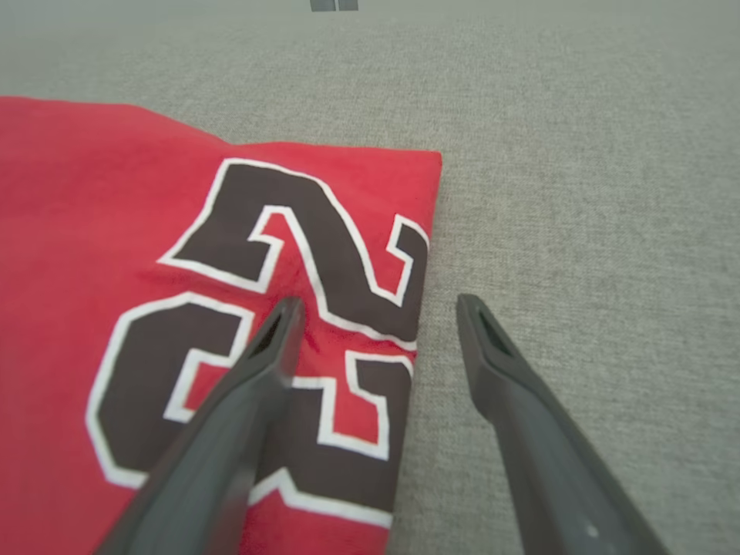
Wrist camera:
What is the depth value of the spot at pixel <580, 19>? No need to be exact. Its depth is about 26 cm.
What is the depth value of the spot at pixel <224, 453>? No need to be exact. Its depth is about 6 cm.
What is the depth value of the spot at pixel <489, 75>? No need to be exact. Its depth is about 21 cm.
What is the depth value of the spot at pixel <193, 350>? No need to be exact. Its depth is about 9 cm.
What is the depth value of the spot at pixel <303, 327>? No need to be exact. Its depth is about 10 cm.
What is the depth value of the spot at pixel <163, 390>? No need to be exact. Its depth is about 8 cm.
